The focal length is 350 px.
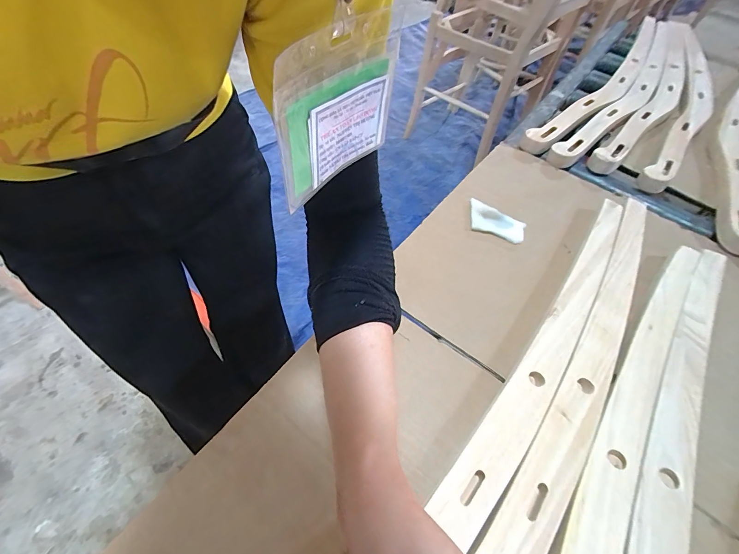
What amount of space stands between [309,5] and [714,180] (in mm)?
912

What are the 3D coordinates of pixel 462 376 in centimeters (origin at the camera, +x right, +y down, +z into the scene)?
(11.8, 12.6, 44.6)

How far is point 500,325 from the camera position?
47.9 cm

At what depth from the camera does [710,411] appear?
472 millimetres

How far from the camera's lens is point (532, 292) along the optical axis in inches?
20.12

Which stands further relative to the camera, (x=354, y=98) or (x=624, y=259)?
(x=624, y=259)

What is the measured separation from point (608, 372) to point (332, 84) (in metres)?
0.454

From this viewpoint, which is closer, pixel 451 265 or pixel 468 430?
pixel 468 430

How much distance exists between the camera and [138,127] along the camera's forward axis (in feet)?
0.736

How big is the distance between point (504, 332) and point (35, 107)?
1.590 feet

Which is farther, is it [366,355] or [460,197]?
[460,197]

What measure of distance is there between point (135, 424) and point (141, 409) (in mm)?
45

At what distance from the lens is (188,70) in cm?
20.0

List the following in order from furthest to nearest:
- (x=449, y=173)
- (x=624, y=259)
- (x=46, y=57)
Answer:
(x=449, y=173)
(x=624, y=259)
(x=46, y=57)

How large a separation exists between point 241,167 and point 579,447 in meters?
0.531

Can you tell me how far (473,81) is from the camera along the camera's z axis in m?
2.351

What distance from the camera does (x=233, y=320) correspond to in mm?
725

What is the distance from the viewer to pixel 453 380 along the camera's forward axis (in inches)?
17.36

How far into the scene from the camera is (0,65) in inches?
6.36

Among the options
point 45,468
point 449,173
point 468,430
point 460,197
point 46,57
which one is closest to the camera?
point 46,57

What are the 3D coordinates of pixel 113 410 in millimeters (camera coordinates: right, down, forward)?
(-773, 403, 1061)

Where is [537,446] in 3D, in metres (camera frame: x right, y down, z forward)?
(0.177, 0.179, 0.371)

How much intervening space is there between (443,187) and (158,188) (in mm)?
1601
